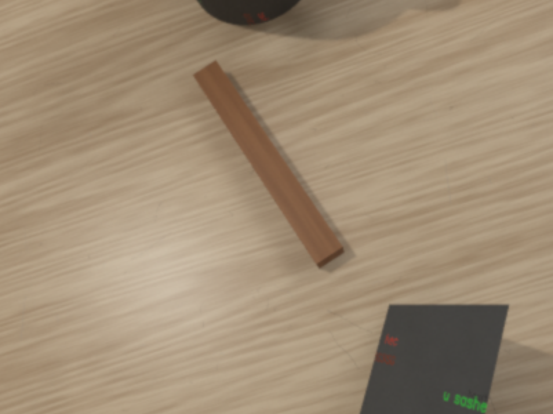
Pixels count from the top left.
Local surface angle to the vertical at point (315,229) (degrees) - 90°
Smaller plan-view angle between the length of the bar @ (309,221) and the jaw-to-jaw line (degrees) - 58°
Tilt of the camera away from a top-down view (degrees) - 22°
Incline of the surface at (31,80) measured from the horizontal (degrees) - 0°
